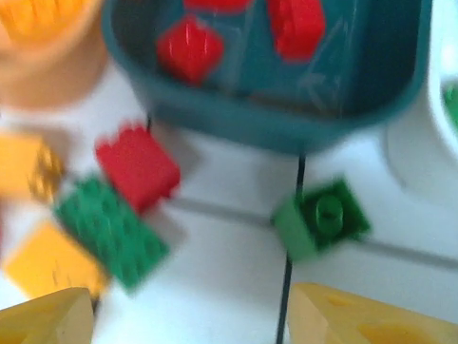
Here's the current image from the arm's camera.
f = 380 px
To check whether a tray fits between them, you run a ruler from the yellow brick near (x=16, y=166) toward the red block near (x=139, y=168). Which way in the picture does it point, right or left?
right
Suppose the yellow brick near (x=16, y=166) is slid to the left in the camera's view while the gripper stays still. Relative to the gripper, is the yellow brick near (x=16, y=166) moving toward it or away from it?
away from it
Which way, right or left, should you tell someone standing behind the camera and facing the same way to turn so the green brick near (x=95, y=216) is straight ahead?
left
